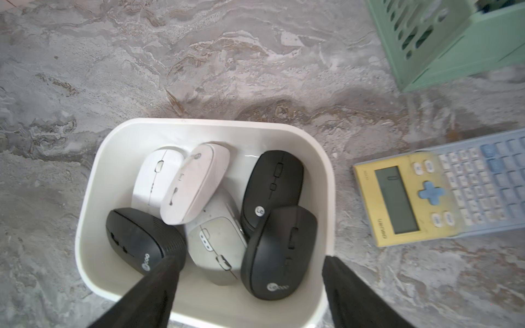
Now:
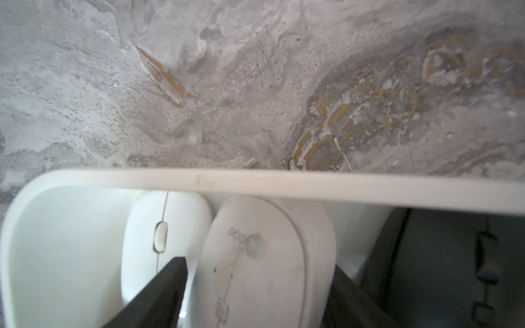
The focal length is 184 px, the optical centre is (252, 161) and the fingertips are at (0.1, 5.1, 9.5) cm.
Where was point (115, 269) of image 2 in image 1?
[131, 182]
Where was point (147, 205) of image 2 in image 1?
[155, 154]
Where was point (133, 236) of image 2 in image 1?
[146, 165]
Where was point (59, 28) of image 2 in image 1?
[130, 77]
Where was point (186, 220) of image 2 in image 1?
[172, 161]
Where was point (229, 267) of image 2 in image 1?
[186, 162]
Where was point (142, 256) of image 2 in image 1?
[148, 173]
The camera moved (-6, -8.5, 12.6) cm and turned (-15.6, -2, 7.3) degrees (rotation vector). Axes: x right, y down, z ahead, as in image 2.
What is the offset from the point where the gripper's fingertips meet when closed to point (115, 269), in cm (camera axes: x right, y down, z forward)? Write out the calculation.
Match in image 1: (131, 182)
Lens distortion: small
Without the rotation = (131, 182) rotated by (15.6, 2, -7.3) degrees = (141, 146)
Shift in y = 146 - 269 = -123 px
Pixels from centre = 146 - 161 = -15 px
Depth = (focal length × move down - pixels from centre × move ahead) / shift = (184 × (-8.5) - (-15) × 12.6) / (-123) = (-1564 - (-189)) / (-123) = -1375 / (-123) = 11.2 cm
Right of the camera ≈ -8.3 cm
Down from the camera ≈ 6.2 cm
Offset = (right, down, depth) - fingertips = (-8.3, 6.2, 11.2) - (0.1, 5.1, 9.5) = (-8.4, 1.1, 1.7) cm
Between the fingers? no
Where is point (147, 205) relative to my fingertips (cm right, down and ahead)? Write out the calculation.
Match in image 1: (155, 154)
Lens distortion: small
Without the rotation = (155, 154) rotated by (15.6, 2, -7.3) degrees = (156, 115)
Shift in y = 115 - 205 = -90 px
Pixels from centre = 115 - 161 = -46 px
Depth = (focal length × move down - pixels from centre × move ahead) / shift = (184 × (-8.5) - (-46) × 12.6) / (-90) = (-1564 - (-579.6)) / (-90) = -984.4 / (-90) = 10.9 cm
Right of the camera ≈ -6.2 cm
Down from the camera ≈ 2.4 cm
Offset = (right, down, depth) - fingertips = (-6.2, 2.4, 10.9) - (0.1, 5.1, 9.5) = (-6.3, -2.7, 1.4) cm
Between the fingers? no
